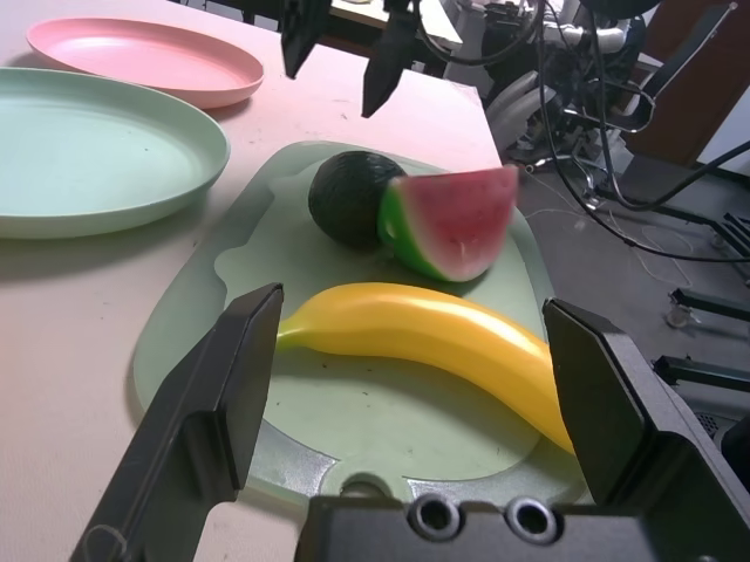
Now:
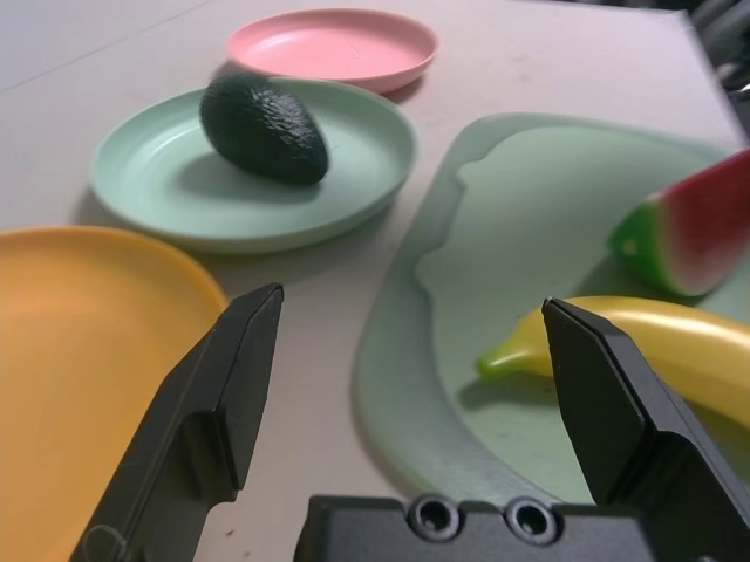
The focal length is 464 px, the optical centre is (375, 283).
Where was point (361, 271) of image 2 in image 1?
[158, 261]
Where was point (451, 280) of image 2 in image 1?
[250, 273]
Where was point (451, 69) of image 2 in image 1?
[277, 99]
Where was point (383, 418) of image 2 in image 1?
hidden
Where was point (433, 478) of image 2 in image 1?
hidden
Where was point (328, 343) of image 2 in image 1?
[111, 326]
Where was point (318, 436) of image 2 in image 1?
[85, 413]
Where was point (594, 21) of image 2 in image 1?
[407, 82]
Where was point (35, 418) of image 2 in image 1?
out of view
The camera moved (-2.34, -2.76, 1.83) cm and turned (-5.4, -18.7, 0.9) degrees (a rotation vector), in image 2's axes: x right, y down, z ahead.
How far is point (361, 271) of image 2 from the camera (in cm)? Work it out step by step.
Same point in image 1: (158, 261)
Lens distortion: small
With the camera's turn undone = (158, 261) rotated by (5.4, 18.7, -0.9) degrees = (322, 222)
Shift in y = 222 − 271 = -49 px
Pixels from centre = 222 − 283 = -61 px
Depth = (focal length × move down − pixels from centre × move ahead) ÷ shift = (464 × (-2.76) − (-61) × 1.83) ÷ (-49) = (-1280.64 − (-111.63)) ÷ (-49) = -1169.01 ÷ (-49) = 23.9 cm
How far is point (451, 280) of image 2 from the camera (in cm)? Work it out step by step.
Same point in image 1: (250, 273)
Lens distortion: small
With the camera's turn undone = (250, 273) rotated by (5.4, 18.7, -0.9) degrees = (404, 230)
Shift in y = 230 − 280 = -50 px
Pixels from centre = 230 − 283 = -53 px
Depth = (focal length × move down − pixels from centre × move ahead) ÷ shift = (464 × (-2.76) − (-53) × 1.83) ÷ (-50) = (-1280.64 − (-96.99)) ÷ (-50) = -1183.65 ÷ (-50) = 23.7 cm
